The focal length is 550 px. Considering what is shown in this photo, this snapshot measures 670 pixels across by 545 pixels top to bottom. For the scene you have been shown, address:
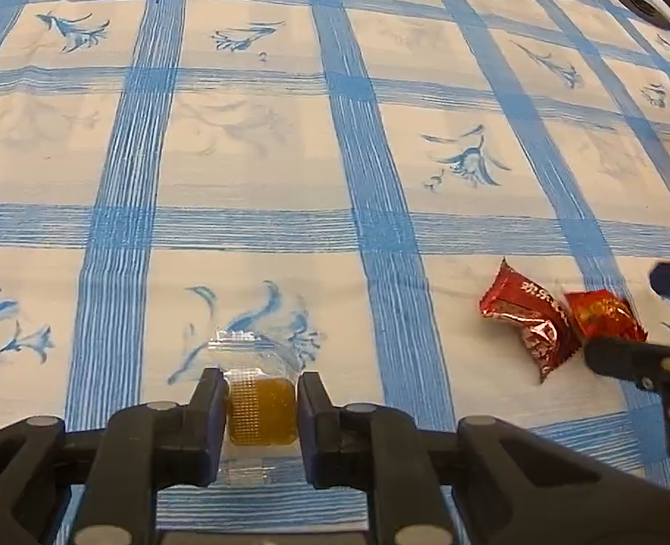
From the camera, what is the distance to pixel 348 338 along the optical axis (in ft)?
0.71

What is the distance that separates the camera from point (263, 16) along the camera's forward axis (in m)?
0.35

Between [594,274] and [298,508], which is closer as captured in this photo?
[298,508]

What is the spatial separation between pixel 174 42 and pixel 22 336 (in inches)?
8.36

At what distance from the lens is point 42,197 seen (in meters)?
0.23

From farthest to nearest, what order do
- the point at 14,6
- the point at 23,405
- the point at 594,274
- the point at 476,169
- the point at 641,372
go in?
the point at 14,6
the point at 476,169
the point at 594,274
the point at 641,372
the point at 23,405

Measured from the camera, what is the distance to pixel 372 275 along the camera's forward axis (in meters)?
0.24

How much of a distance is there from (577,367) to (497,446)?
164 mm

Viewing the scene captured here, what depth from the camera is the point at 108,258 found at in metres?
0.21

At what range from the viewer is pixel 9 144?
24.2cm

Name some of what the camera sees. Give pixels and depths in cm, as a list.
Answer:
- counter (249,137): 27.3 cm
- small brown candy (261,410): 14.4 cm

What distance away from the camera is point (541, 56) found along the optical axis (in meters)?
0.39

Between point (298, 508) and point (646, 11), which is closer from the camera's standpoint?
point (298, 508)

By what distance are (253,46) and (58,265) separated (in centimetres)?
19.3

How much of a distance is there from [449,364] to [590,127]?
0.23 metres

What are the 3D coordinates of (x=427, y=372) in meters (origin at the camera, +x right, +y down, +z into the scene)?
(0.037, 0.040, 0.215)

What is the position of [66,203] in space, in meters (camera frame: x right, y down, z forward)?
(-0.122, -0.031, 0.227)

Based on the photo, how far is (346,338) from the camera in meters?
0.22
